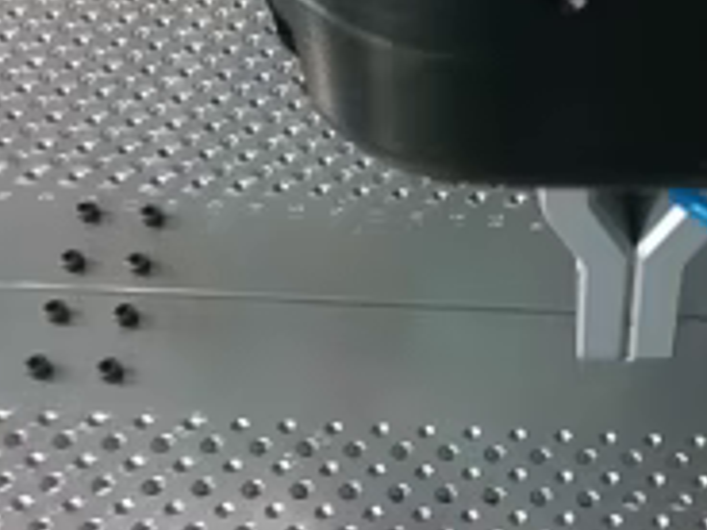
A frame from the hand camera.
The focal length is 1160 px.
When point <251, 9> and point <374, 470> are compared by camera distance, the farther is point <251, 9>.
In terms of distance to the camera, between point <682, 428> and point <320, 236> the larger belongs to point <320, 236>.
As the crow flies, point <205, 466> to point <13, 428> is 8 cm.
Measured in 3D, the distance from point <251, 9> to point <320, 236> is 18 cm.
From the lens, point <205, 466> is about 50 cm away.
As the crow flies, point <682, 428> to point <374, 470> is 14 cm.
